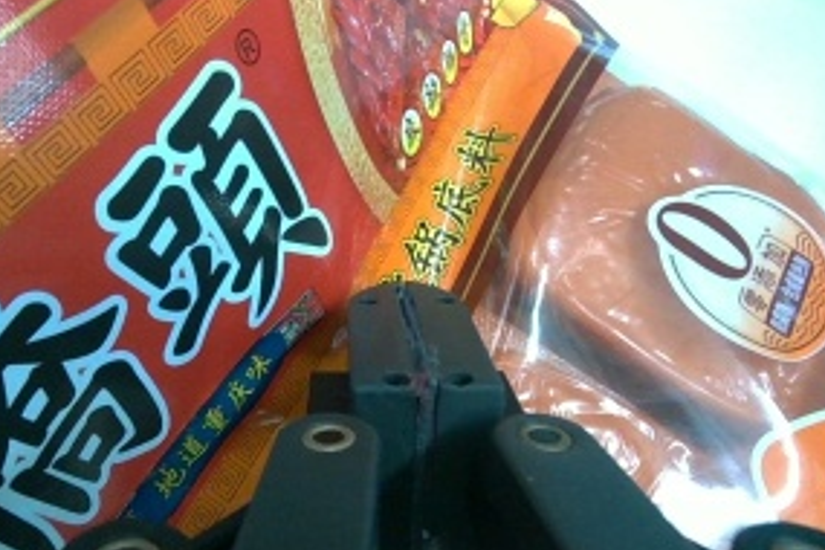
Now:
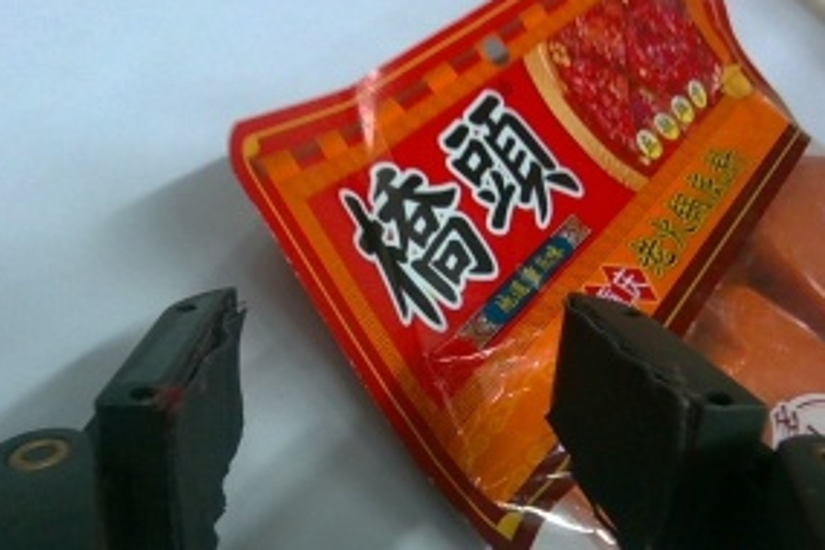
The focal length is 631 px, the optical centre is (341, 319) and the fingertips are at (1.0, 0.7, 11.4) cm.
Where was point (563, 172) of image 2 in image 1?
[312, 215]
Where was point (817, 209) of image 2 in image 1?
[601, 184]
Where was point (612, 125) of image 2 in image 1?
[381, 106]
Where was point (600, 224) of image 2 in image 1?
[337, 297]
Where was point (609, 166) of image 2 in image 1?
[366, 185]
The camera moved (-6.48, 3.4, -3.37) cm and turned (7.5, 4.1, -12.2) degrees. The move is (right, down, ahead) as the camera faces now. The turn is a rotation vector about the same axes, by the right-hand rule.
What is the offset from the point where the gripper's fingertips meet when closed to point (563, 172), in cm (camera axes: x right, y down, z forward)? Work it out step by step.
Match in image 1: (312, 215)
Lens distortion: small
Without the rotation = (312, 215) rotated by (-7.5, -4.1, 12.2) degrees = (281, 289)
Parallax in x = 281 − 563 = -282 px
Pixels from centre = 281 − 341 = -60 px
Depth = (focal length × move right − pixels from centre × move ahead) ÷ parallax = (631 × (-6.48) − (-60) × (-3.37)) ÷ (-282) = (-4088.88 − 202.2) ÷ (-282) = -4291.08 ÷ (-282) = 15.2 cm
Right of the camera = (x − centre x) × depth ÷ focal length = (563 − 341) × 15.2 ÷ 631 = 5.3 cm
Down from the camera = (y − centre y) × depth ÷ focal length = (172 − 319) × 15.2 ÷ 631 = -3.5 cm
From the fingertips = (right, down, depth) − fingertips = (5.3, -3.5, 15.2) − (1.0, 0.7, 11.4) = (4.3, -4.2, 3.8) cm
Would closing now pinch that exact spot? no
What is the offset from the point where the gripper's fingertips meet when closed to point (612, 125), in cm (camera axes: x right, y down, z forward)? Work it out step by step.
Match in image 1: (381, 106)
Lens distortion: small
Without the rotation = (381, 106) rotated by (-7.5, -4.1, 12.2) degrees = (369, 203)
Parallax in x = 369 − 612 = -243 px
Pixels from centre = 369 − 341 = 28 px
Depth = (focal length × move right − pixels from centre × move ahead) ÷ parallax = (631 × (-6.48) − 28 × (-3.37)) ÷ (-243) = (-4088.88 − (-94.36)) ÷ (-243) = -3994.52 ÷ (-243) = 16.4 cm
Right of the camera = (x − centre x) × depth ÷ focal length = (612 − 341) × 16.4 ÷ 631 = 7.0 cm
Down from the camera = (y − centre y) × depth ÷ focal length = (125 − 319) × 16.4 ÷ 631 = -5.0 cm
From the fingertips = (right, down, depth) − fingertips = (7.0, -5.0, 16.4) − (1.0, 0.7, 11.4) = (6.0, -5.7, 5.0) cm
Would closing now pinch that exact spot? no
